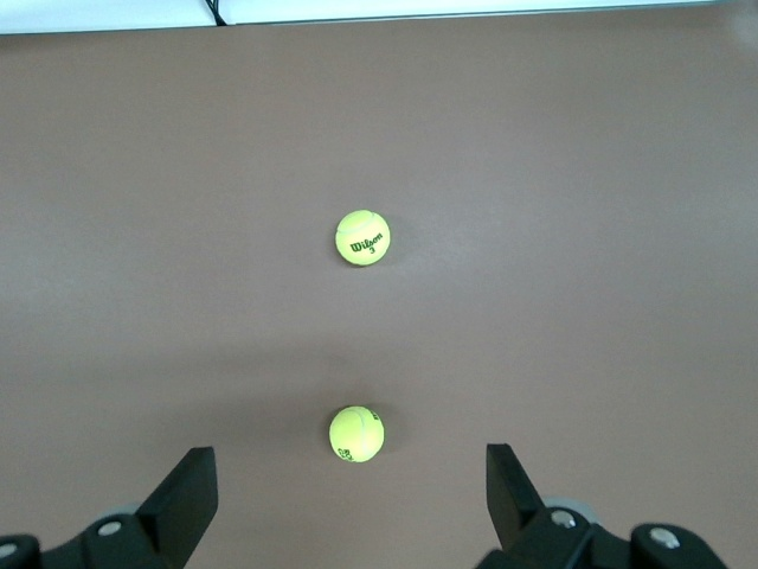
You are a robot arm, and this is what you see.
Question: Along the approach direction, how far must the gripper still advance to reach the ball at (357, 432)?
(1) 24 centimeters
(2) 10 centimeters
(3) 15 centimeters
(4) 37 centimeters
Answer: 4

